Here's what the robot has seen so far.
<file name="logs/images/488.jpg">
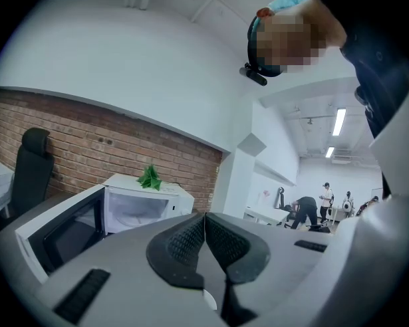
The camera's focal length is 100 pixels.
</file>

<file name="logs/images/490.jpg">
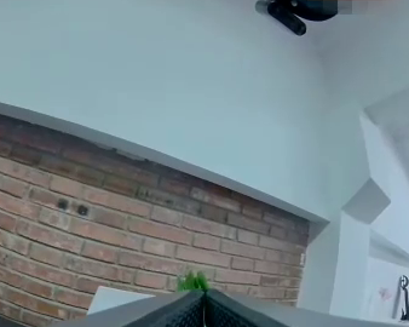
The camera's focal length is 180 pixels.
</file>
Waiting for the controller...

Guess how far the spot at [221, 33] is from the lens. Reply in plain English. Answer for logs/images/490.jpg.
Its depth is about 899 millimetres.
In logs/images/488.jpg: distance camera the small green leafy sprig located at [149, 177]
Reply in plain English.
The small green leafy sprig located at [149, 177] sits about 465 millimetres away.
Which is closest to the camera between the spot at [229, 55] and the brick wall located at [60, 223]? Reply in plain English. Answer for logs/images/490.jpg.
It's the brick wall located at [60, 223].
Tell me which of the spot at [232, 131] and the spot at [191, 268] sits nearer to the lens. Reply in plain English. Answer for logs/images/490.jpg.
Pretty sure it's the spot at [191, 268].
